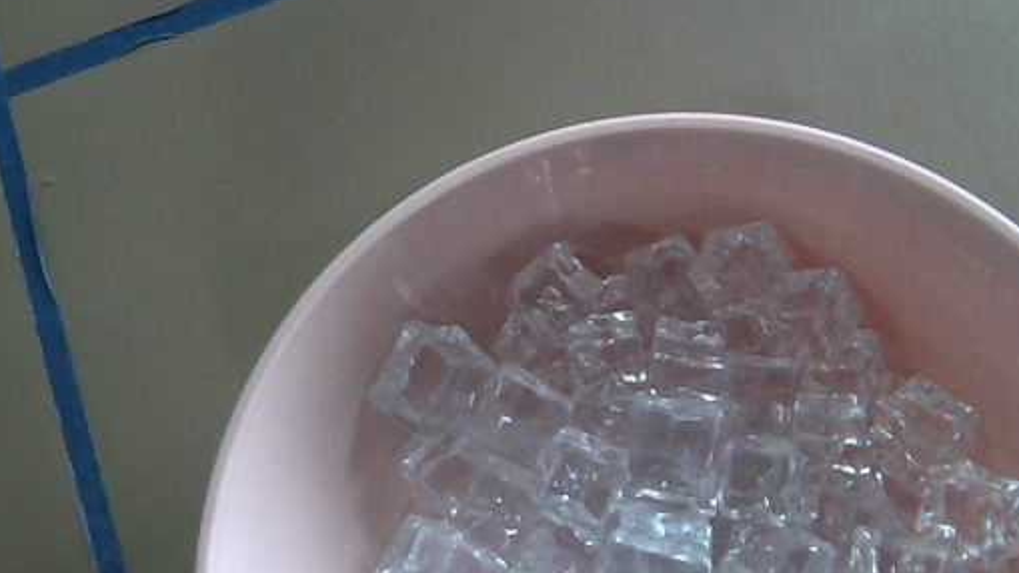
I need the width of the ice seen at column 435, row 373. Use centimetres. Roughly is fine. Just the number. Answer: 3
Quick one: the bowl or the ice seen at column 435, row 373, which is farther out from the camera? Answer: ice
